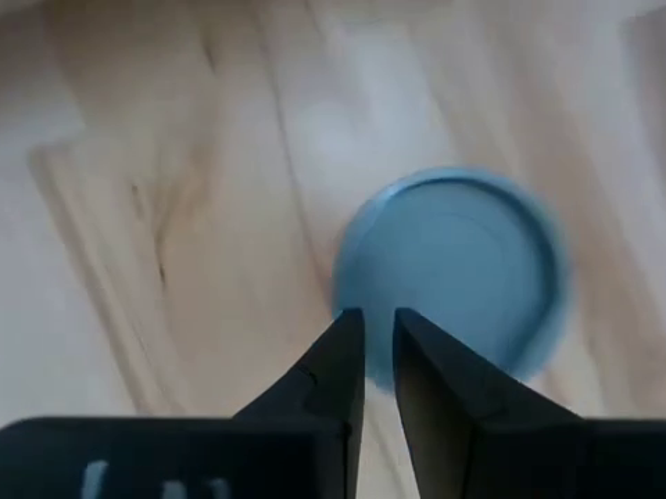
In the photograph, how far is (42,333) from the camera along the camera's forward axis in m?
0.143

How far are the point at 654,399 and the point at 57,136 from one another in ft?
0.727

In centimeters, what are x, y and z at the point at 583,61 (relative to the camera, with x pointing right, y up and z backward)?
(8.6, 6.4, -15.2)

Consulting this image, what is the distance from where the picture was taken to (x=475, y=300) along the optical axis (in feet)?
0.494

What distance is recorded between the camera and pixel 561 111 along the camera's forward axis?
0.498 ft

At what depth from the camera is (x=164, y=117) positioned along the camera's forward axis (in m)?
0.143

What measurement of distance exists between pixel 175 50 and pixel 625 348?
183 millimetres

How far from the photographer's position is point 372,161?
148mm

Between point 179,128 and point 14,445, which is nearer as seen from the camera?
point 14,445

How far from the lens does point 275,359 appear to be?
14.9 centimetres

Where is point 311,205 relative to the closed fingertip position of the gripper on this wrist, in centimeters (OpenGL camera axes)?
(-1.8, 3.3, -3.9)

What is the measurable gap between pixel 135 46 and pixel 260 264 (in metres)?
0.079

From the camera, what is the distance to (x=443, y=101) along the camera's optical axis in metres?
0.149

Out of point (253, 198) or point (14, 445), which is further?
point (253, 198)

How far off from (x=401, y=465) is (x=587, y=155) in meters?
0.124

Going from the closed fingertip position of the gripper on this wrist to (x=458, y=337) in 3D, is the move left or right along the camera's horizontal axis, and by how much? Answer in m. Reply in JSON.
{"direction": "right", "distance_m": 0.031}

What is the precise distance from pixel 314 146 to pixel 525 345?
0.098m

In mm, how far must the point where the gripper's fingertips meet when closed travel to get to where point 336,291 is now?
41

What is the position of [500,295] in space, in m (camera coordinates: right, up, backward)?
(0.057, -0.016, -0.151)

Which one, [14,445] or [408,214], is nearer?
[14,445]

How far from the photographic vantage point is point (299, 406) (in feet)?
0.201

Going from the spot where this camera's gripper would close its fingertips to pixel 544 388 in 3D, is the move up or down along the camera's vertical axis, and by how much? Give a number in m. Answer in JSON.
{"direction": "down", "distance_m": 0.030}

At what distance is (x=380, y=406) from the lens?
0.152 metres

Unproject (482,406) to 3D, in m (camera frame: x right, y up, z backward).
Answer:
(0.020, -0.022, -0.061)

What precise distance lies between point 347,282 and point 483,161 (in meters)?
0.061
